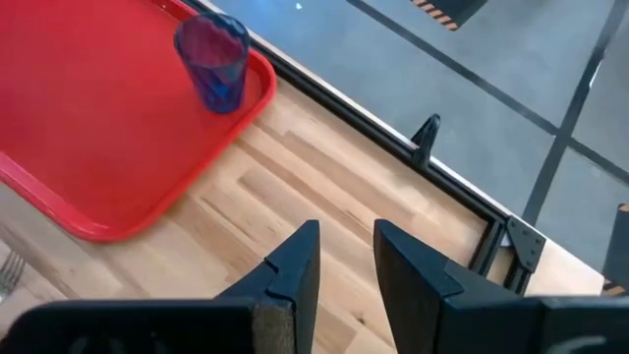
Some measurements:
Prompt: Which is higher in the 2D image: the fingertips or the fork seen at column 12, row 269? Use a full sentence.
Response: In the 2D image, the fingertips appear higher than the fork seen at column 12, row 269.

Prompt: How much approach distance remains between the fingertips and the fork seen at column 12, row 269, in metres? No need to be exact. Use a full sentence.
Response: The remaining forward travel before the fingers are even with the fork seen at column 12, row 269 is 0.20 m.

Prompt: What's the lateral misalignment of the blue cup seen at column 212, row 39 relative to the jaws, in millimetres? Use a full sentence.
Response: The TCP must translate sideways to align with the blue cup seen at column 212, row 39, by 156 mm left.

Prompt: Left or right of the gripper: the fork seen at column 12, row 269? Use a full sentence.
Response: To bring the tool in line with the fork seen at column 12, row 269, nudge it left.

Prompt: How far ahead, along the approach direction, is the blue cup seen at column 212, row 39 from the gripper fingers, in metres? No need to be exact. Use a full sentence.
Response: In the gripper's forward direction, the gap from the tips to the blue cup seen at column 212, row 39 measures 0.37 m.

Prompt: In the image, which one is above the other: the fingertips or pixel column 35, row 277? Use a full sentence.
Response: In the image, the fingertips are above pixel column 35, row 277.

